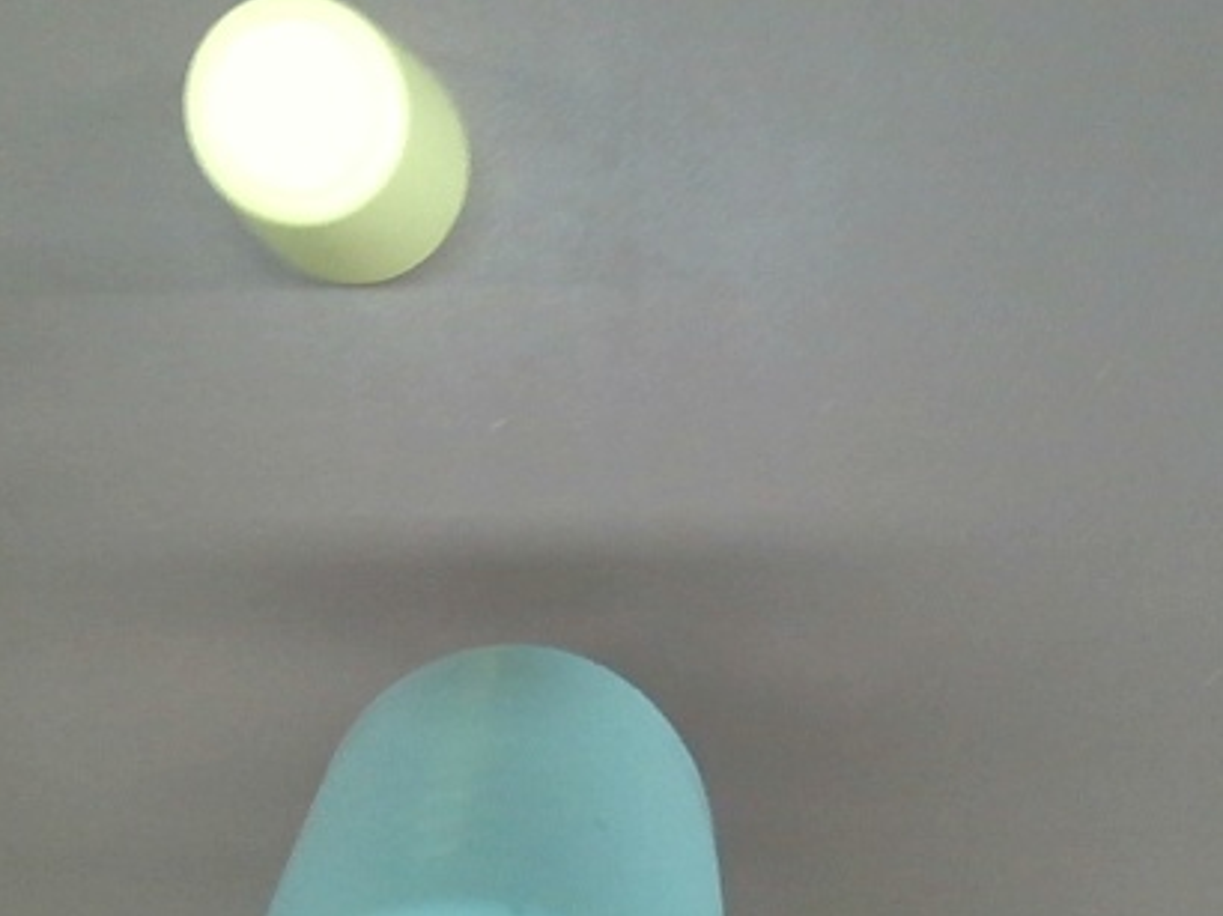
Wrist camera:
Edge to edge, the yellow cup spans 6.0 centimetres.
